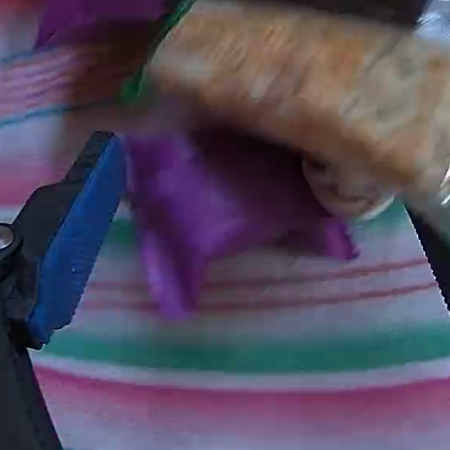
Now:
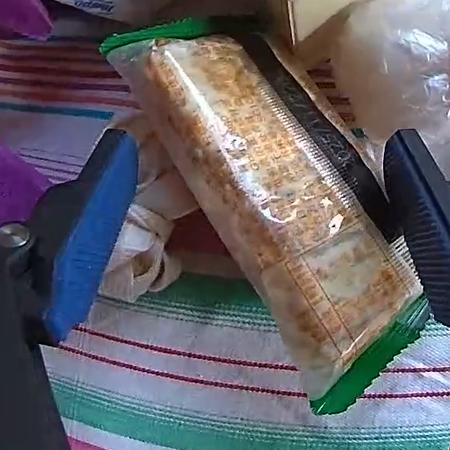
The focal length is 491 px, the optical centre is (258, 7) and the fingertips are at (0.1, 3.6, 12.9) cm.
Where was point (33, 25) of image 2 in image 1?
[143, 7]
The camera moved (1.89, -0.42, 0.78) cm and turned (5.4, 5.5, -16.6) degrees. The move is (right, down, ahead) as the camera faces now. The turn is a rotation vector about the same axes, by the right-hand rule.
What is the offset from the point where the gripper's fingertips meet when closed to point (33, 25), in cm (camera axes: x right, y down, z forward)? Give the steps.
Match in image 1: (143, 7)
Lens distortion: too large to triangulate
Depth by eye ≈ 14.5 cm
Right of the camera ≈ -7.2 cm
Down from the camera ≈ 0.6 cm
Offset = (right, down, depth) - fingertips = (-7.2, 0.6, 14.5) - (0.1, 3.6, 12.9) = (-7.3, -3.0, 1.6) cm
Is that point where the fingertips would close? no
